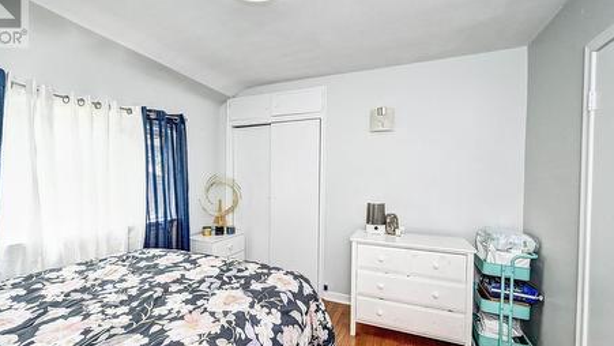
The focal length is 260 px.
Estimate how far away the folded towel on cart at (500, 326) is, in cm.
190.0
